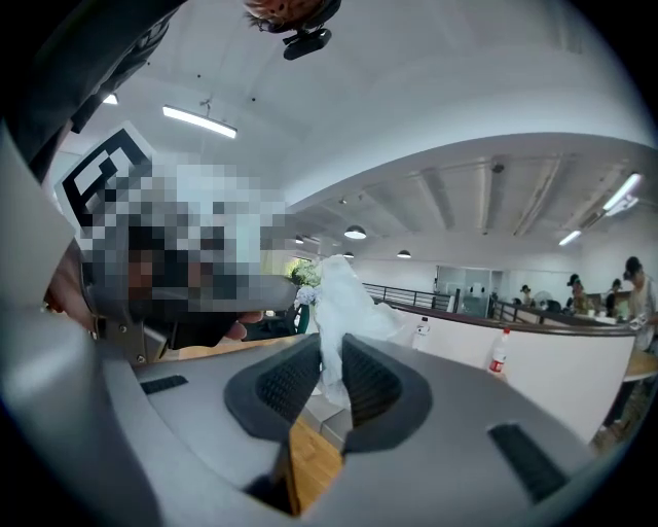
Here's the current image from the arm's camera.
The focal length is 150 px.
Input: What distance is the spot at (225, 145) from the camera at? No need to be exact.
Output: 244 centimeters.
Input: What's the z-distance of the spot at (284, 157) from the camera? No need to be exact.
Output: 315 centimeters.
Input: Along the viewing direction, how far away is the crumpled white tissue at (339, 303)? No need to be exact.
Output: 12 centimeters.
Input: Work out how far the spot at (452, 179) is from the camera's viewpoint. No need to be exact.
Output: 269 centimeters.
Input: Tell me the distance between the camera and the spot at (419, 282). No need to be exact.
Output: 548 centimeters.
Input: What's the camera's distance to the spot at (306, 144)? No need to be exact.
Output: 256 centimeters.
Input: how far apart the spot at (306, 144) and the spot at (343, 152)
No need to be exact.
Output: 138 centimeters.
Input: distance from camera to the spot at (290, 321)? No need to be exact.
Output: 147 centimeters.
